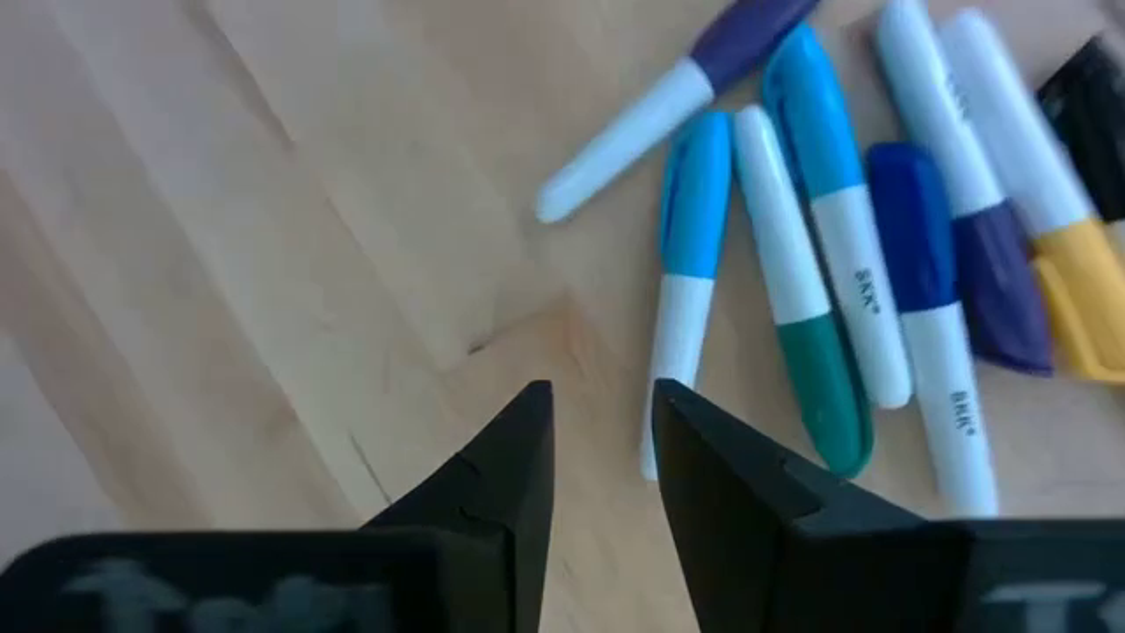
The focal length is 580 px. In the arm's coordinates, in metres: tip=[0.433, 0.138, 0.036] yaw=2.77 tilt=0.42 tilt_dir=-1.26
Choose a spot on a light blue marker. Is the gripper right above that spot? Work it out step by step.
Light blue marker: pixel (682, 264)
Going straight down, the gripper lands at: (642, 383)
Offset right in the picture: about 0.011 m
Offset up in the picture: about 0.029 m
Picture right, in the arm's axes = (cos(yaw), sin(yaw)) = (cos(2.77), sin(2.77)) = (-0.932, 0.363)
Picture up, in the arm's axes = (-sin(yaw), cos(yaw)) = (-0.363, -0.932)
Move = offset right * picture right + offset up * picture up = 0.011 * (-0.932, 0.363) + 0.029 * (-0.363, -0.932) = (-0.021, -0.023) m
Target = tip + move = (0.433, 0.138) + (-0.021, -0.023) = (0.412, 0.115) m
Length of the move = sqrt((-0.021)^2 + (-0.023)^2) = 0.031 m
Lined up (within 0.02 m)? 0.031 >= 0.02, so no
